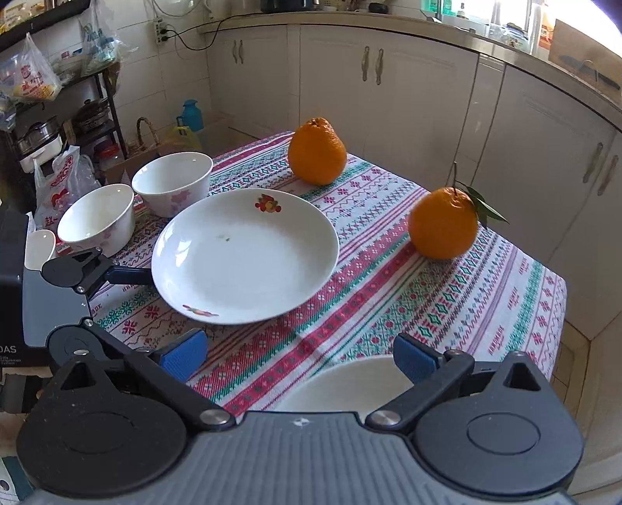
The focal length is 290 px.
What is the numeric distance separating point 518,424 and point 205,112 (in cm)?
205.0

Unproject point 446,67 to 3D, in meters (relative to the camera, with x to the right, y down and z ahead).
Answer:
(0.445, -0.613, 0.650)

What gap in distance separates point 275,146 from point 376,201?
219 millimetres

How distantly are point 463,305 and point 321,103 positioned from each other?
1.11 m

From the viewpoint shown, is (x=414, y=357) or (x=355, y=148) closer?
(x=414, y=357)

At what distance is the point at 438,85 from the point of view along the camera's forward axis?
0.71 meters

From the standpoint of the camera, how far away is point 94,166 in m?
1.14

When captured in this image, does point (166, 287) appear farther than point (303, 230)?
No

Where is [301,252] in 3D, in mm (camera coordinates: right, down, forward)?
(0, -15, 299)

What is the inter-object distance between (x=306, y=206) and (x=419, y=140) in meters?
0.80

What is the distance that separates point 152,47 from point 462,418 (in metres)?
1.91

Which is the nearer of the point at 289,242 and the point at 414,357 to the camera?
the point at 414,357

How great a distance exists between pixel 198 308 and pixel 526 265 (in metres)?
0.40

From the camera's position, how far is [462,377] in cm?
7.3

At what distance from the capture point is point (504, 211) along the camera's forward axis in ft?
2.55

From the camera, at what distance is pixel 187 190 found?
30.4 centimetres

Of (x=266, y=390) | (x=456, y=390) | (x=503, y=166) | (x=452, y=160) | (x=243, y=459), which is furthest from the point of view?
(x=452, y=160)

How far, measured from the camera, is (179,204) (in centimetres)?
31.4

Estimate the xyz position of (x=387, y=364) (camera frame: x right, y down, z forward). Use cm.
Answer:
(5.9, 6.7, 18.4)

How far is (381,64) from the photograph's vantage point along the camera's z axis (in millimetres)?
801

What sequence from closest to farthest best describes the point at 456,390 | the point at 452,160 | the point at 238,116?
the point at 456,390
the point at 452,160
the point at 238,116

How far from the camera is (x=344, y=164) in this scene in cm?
36.9

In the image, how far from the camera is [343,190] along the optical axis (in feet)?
1.27
